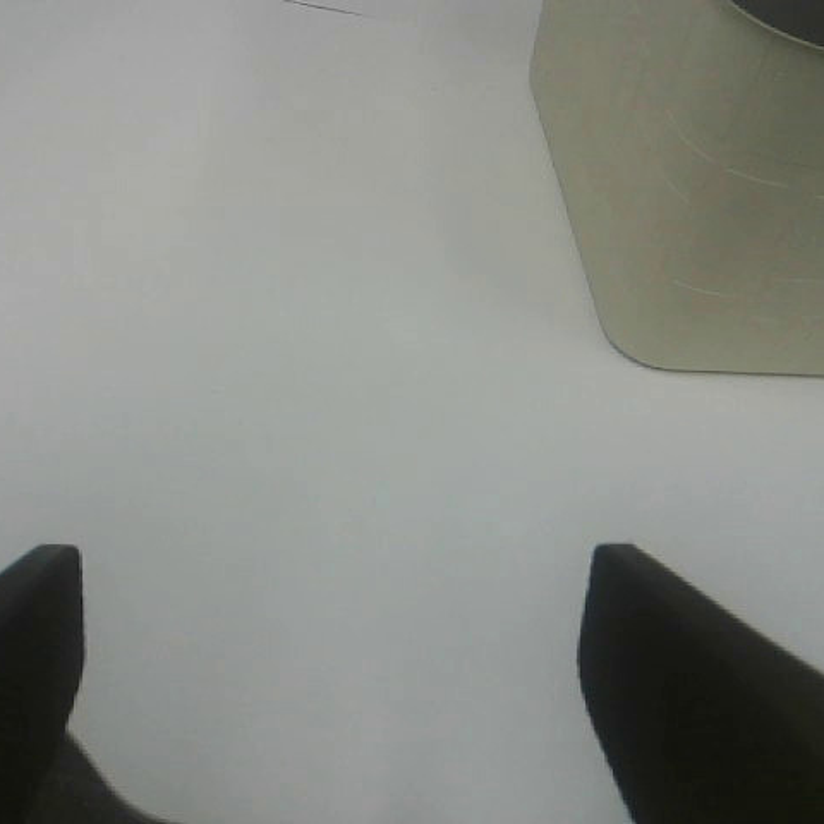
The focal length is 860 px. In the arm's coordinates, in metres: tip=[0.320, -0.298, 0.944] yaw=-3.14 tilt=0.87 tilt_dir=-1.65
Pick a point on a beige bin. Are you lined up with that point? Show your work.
Beige bin: at (713, 225)
Spot straight below the gripper: (263, 759)
Gap right in the image ≈ 0.189 m
Gap up in the image ≈ 0.216 m
Image right, in the arm's axes = (cos(yaw), sin(yaw)) = (cos(-3.14), sin(-3.14)) = (-1.000, -0.002)
Image up, in the arm's axes = (-sin(yaw), cos(yaw)) = (0.002, -1.000)
Move = gap right × image right + gap up × image up = 0.189 × (-1.000, -0.002) + 0.216 × (0.002, -1.000) = (-0.189, -0.216) m
Goal = tip + move = (0.320, -0.298) + (-0.189, -0.216) = (0.131, -0.514) m
Length of the move = √((-0.189)² + (-0.216)²) = 0.287 m
Lined up (within 0.02 m)? 0.287 ≥ 0.02, so no
